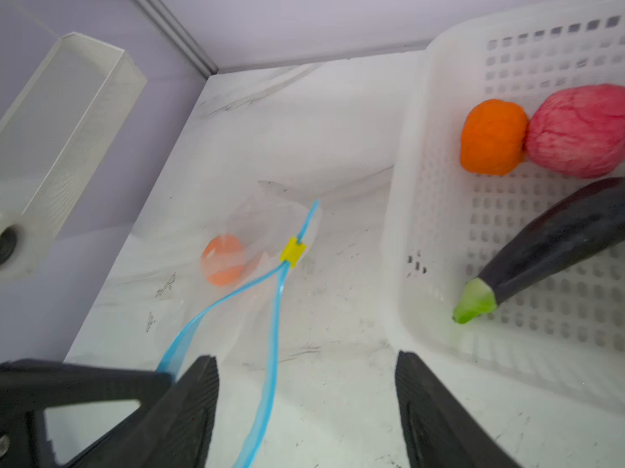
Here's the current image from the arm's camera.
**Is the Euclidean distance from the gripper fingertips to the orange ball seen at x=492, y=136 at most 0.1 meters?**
no

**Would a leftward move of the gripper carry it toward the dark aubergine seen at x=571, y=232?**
no

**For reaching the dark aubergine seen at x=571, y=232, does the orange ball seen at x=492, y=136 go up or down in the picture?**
down

